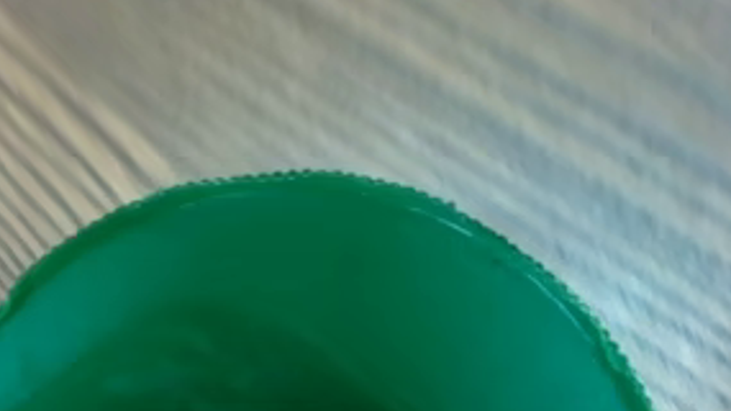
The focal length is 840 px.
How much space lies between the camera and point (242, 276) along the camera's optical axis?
0.071 m

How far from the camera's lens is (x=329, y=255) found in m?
0.072

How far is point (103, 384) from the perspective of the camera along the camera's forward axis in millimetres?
70

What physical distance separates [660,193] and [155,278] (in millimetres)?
192

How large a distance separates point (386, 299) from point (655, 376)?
0.578 ft

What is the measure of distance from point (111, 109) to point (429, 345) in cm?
18.9

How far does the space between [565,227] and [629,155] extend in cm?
2.7

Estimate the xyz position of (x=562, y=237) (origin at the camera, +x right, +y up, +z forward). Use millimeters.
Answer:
(54, -9, 232)

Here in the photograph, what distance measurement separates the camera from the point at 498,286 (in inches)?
2.79

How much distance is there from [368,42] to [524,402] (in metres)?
0.185

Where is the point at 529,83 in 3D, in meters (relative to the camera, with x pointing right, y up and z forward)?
(0.046, 0.034, 0.240)

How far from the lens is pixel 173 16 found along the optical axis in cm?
24.3

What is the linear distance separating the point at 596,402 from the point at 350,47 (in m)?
0.186

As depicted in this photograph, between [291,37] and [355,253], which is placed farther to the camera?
[291,37]

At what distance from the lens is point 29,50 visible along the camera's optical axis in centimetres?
24.1

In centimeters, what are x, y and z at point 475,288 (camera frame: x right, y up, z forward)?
(0.9, -0.7, 7.1)

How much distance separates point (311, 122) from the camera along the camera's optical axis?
0.238m

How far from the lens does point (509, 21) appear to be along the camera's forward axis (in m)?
0.244

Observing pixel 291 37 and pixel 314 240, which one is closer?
pixel 314 240

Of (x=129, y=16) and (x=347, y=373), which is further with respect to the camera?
(x=129, y=16)

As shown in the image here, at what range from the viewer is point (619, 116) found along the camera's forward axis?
0.239m
